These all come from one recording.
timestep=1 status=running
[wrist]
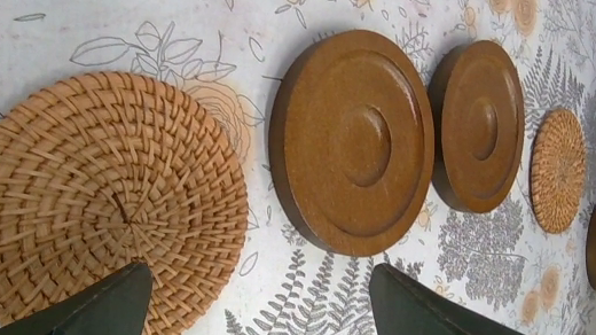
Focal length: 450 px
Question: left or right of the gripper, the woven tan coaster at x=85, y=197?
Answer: Left.

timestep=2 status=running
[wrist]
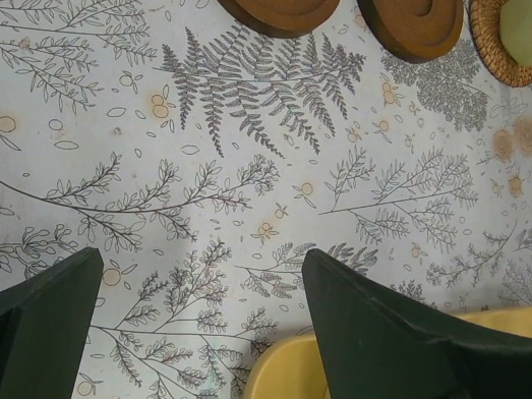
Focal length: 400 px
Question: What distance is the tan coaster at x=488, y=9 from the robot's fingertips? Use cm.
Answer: 38.1 cm.

